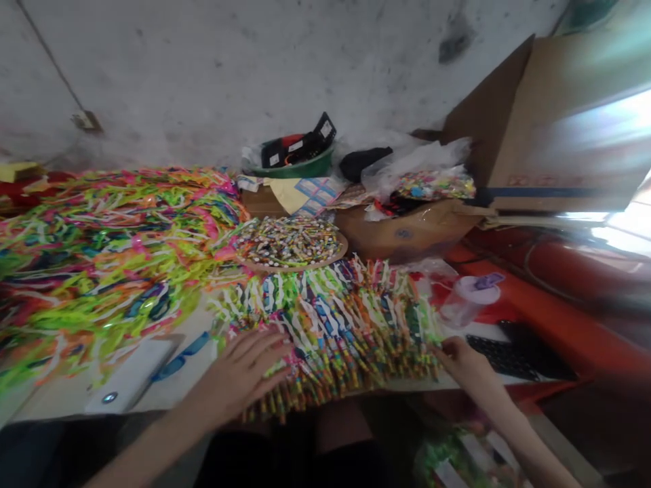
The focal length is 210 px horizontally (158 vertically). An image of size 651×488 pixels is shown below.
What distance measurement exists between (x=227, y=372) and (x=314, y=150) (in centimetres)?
80.1

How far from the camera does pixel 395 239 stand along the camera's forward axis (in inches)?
25.97

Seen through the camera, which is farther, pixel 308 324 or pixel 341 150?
pixel 341 150

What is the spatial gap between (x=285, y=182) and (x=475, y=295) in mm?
714

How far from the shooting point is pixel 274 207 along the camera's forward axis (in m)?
0.831

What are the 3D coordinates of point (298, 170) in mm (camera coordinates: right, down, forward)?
(-94, -339, 738)

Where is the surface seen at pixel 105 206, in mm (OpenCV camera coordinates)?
(-861, -195, 811)

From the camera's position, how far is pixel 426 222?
24.34 inches

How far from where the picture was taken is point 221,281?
702 mm

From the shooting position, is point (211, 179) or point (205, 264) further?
point (211, 179)

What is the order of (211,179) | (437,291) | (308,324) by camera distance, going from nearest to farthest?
1. (308,324)
2. (437,291)
3. (211,179)

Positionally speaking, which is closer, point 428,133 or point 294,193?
point 294,193

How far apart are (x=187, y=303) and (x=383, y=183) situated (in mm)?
740

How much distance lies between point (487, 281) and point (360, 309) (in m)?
0.290

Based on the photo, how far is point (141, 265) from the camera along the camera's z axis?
60.7 centimetres

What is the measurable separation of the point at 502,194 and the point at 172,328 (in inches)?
43.24

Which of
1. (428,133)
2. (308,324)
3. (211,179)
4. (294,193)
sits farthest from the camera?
(428,133)

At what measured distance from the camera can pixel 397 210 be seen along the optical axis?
663 millimetres

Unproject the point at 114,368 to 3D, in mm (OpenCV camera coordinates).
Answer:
(-444, 346, 434)

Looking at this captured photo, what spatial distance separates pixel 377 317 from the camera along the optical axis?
49.1 cm

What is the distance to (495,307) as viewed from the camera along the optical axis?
2.143ft

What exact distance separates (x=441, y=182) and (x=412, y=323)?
1.682 ft

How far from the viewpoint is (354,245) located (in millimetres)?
786
